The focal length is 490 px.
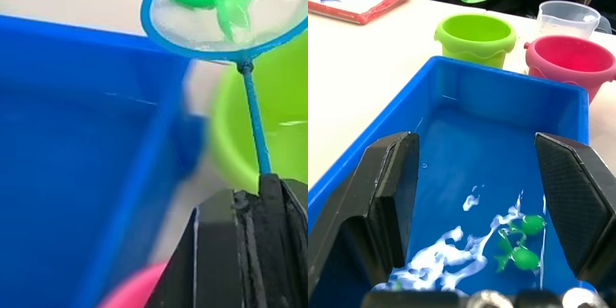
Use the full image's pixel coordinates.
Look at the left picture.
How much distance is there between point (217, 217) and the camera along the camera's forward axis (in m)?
0.074

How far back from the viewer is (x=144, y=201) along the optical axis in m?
0.243

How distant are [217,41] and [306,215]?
5.08 inches

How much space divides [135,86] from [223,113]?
10.8 centimetres

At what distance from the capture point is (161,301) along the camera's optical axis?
6.4cm

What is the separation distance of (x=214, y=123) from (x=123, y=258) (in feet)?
0.251

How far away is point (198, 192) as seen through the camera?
0.950ft

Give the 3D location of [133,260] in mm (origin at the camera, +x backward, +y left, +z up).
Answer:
(-247, 10, -53)

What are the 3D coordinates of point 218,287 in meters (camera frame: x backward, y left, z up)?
(-0.061, -0.008, -0.017)

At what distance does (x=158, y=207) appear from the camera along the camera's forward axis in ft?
0.873

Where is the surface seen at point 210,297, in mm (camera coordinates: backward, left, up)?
(-60, -7, -18)

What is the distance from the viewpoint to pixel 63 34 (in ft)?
0.984

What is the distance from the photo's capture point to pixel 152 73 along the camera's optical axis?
29.8 cm

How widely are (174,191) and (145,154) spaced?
0.052m

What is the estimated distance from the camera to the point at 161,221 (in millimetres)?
276

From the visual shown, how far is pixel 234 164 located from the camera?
20.6cm
